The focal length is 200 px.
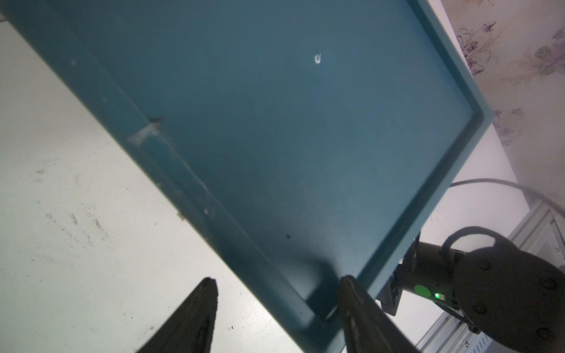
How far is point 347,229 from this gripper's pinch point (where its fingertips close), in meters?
0.046

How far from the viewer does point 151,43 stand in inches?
3.35

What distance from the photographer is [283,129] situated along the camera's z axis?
0.341ft

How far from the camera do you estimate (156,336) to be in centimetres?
6.2

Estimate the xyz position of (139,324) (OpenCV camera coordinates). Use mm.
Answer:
(-178, 178, 251)

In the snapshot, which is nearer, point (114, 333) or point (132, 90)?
point (132, 90)

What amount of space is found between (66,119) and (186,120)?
10.87 inches

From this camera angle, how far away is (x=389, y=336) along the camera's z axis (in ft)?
0.199

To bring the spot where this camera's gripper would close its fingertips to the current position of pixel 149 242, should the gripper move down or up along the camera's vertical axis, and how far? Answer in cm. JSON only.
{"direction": "down", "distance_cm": 3.3}

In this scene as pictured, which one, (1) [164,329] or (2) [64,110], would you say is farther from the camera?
(2) [64,110]

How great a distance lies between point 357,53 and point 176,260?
0.298m

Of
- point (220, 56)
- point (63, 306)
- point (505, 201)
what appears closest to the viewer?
point (220, 56)

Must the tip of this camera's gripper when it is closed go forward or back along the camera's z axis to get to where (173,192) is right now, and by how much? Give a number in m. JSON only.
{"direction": "back", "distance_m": 0.018}

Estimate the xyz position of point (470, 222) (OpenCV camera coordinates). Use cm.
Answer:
(43.9, 10.3, 45.1)

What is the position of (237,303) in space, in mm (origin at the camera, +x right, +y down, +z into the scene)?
(-60, 175, 286)

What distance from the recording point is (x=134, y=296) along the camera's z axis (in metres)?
0.251

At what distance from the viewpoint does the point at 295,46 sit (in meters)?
0.111

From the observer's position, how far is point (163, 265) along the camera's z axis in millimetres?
263

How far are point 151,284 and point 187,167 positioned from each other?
0.258 m

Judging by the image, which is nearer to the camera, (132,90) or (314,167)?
(132,90)

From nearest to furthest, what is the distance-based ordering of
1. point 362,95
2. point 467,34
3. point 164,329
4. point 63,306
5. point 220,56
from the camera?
point 164,329 < point 220,56 < point 362,95 < point 63,306 < point 467,34

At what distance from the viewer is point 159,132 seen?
3.02 inches

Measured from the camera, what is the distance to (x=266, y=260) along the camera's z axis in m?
0.089

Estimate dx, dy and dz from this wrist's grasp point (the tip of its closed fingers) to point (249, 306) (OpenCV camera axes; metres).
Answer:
(-0.044, 0.131, 0.195)

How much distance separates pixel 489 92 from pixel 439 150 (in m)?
0.670

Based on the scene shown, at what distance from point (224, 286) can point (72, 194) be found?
0.722 ft

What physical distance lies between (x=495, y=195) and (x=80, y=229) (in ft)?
2.674
